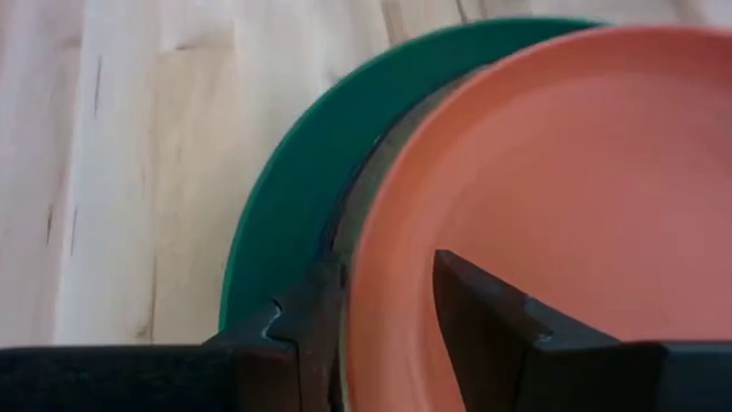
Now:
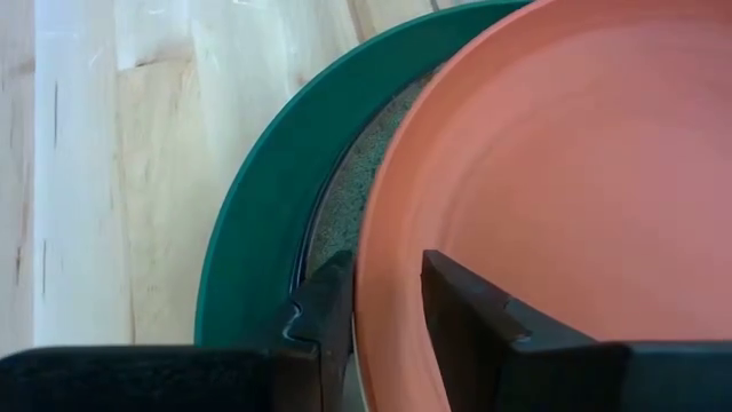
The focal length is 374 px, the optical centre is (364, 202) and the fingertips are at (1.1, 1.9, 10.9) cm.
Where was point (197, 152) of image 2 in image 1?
[230, 134]
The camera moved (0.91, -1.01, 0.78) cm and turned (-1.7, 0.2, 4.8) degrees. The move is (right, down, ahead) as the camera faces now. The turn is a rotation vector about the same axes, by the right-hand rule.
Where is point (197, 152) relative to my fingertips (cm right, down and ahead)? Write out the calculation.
Same point in image 1: (230, 134)
Lens distortion: small
With the camera's turn undone = (230, 134) rotated by (1.7, -0.2, -4.8) degrees = (222, 134)
Parallax in x = 222 - 197 = 25 px
Pixels from centre = 222 - 364 = -142 px
Depth = (focal length * move right - pixels from centre * move ahead) / parallax = (374 * 0.91 - (-142) * 0.78) / 25 = (340.34 - (-110.76)) / 25 = 451.1 / 25 = 18.0 cm
Right of the camera = (x - centre x) * depth / focal length = (197 - 364) * 18.0 / 374 = -8.0 cm
Down from the camera = (y - centre y) * depth / focal length = (152 - 202) * 18.0 / 374 = -2.4 cm
Offset = (right, down, depth) - fingertips = (-8.0, -2.4, 18.0) - (1.1, 1.9, 10.9) = (-9.1, -4.3, 7.1) cm
Between the fingers? no
